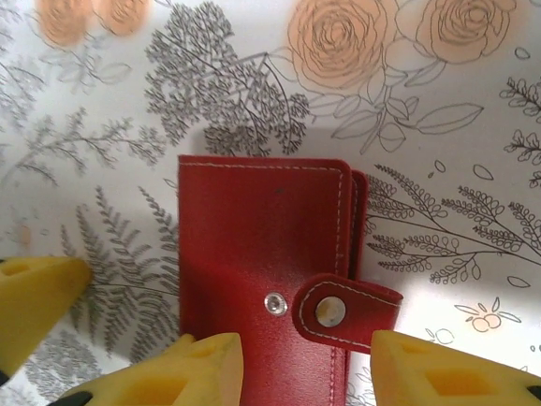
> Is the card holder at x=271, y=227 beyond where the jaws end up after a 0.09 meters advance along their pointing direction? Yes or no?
no
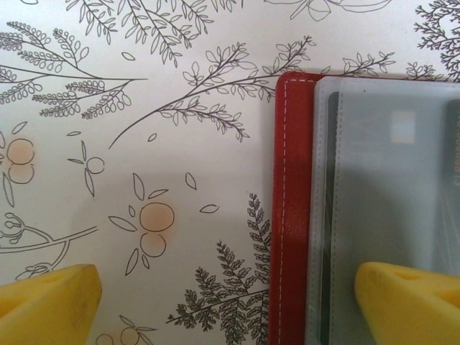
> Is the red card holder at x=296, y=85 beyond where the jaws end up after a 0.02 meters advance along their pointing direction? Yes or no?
yes
